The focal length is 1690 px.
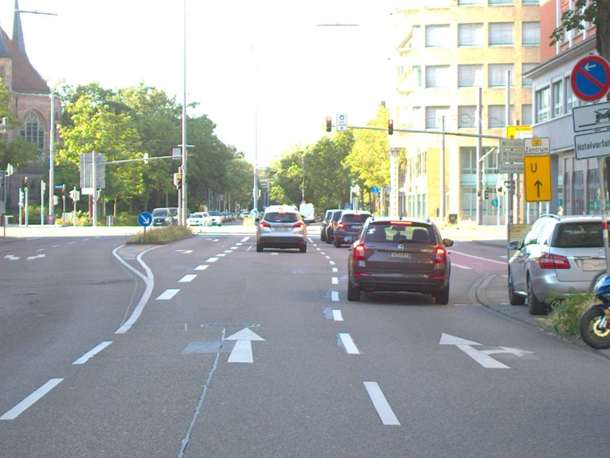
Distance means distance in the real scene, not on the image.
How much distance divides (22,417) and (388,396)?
2.98 meters

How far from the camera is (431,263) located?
2759 cm

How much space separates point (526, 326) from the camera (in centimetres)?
2205

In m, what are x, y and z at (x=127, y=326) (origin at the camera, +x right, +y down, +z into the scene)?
(-2.26, 1.24, 21.50)

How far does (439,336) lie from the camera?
65.7 feet

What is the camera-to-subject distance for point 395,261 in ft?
90.5

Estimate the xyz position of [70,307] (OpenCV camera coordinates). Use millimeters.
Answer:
(-3686, 1222, 26464)

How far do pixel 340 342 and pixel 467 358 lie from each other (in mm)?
2070

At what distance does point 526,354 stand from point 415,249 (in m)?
9.73

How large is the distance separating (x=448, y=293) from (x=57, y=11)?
1431 inches

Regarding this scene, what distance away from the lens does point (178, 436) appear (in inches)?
433

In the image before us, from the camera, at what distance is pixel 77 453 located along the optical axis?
10292 millimetres

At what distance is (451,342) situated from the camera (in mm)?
19098

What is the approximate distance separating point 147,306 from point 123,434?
1474 centimetres

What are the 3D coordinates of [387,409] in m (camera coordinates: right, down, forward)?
(0.62, 1.33, 12.59)

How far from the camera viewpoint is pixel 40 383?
578 inches

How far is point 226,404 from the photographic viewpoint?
12725mm
